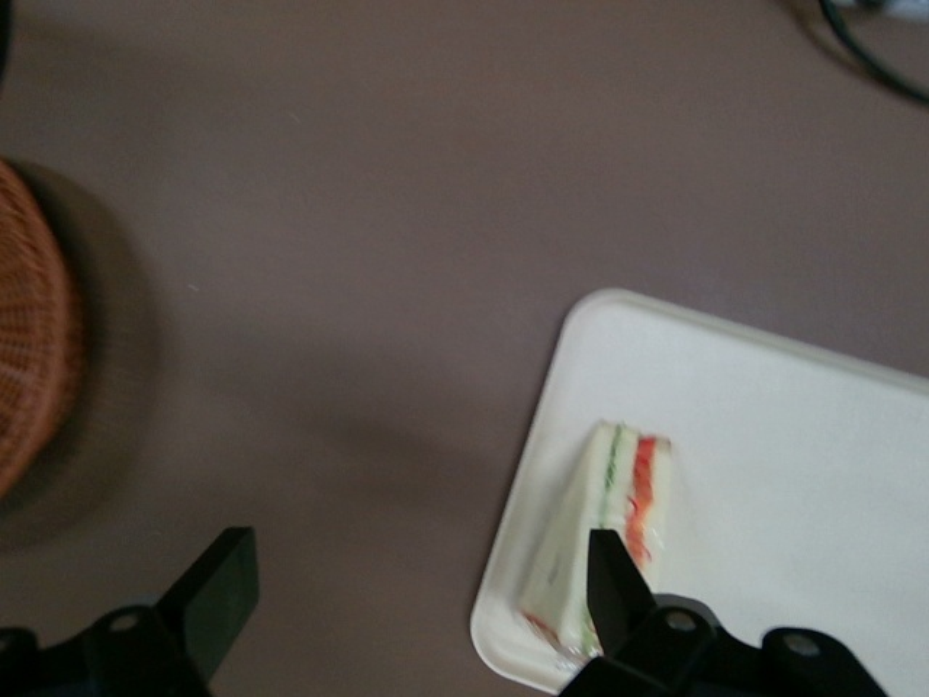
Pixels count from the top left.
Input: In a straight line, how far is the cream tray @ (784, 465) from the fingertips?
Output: 29.4 cm.
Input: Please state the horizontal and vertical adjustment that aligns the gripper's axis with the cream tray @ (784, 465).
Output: Right 21.7 cm, then down 5.1 cm.
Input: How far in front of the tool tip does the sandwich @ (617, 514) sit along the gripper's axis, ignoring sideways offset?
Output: 15.3 cm.
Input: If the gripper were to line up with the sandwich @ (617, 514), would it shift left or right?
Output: Right.
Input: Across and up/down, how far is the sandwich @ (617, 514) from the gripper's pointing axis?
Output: Right 10.0 cm, then down 6.6 cm.
